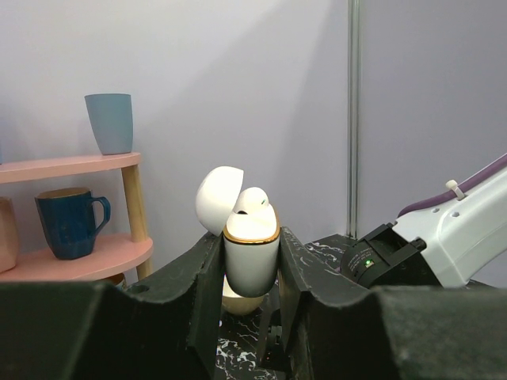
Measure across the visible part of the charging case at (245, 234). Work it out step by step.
Physical size ≈ 5.1 cm
Edges: (215, 168), (270, 287)
Apparent size = √((270 - 215)² + (287 - 168)²) = 131 px
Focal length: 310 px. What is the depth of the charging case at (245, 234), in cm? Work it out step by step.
Depth = focal length · physical size / apparent size = 310 · 5.1 / 131 = 12.1 cm
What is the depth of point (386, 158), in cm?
96.2
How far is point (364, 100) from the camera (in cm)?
99.7
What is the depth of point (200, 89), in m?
0.745
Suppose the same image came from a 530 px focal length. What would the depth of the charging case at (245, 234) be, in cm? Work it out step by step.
Depth = focal length · physical size / apparent size = 530 · 5.1 / 131 = 20.6 cm
